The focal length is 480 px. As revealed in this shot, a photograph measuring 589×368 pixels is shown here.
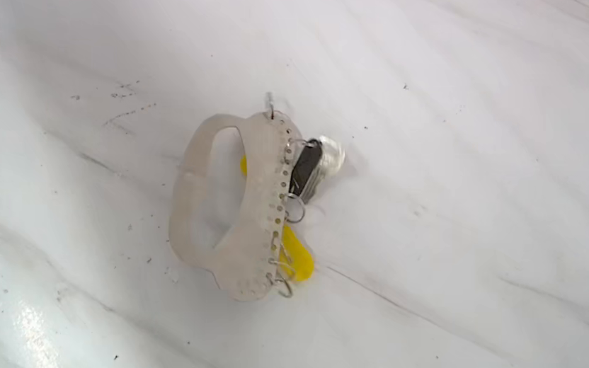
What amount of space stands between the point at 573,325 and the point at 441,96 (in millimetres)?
192

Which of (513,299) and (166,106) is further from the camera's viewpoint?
(166,106)

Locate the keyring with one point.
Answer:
(242, 209)

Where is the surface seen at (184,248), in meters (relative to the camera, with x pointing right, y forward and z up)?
(-0.086, 0.367, -0.045)

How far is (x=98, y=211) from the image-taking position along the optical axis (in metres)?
0.378

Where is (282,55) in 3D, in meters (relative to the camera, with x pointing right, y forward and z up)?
(-0.012, 0.433, 0.111)

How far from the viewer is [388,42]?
0.436m

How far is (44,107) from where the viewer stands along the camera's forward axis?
0.416 meters

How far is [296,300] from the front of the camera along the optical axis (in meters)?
0.351

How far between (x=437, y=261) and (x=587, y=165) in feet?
0.483

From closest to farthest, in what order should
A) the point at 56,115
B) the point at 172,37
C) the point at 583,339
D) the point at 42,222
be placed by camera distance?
the point at 583,339 < the point at 42,222 < the point at 56,115 < the point at 172,37

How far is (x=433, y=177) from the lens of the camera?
385mm

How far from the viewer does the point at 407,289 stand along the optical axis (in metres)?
0.354

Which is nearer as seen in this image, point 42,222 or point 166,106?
point 42,222

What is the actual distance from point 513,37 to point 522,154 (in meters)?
0.112

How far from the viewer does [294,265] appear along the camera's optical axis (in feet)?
1.173

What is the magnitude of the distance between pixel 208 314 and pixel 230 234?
0.186ft

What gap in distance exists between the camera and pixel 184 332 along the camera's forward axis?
344 mm
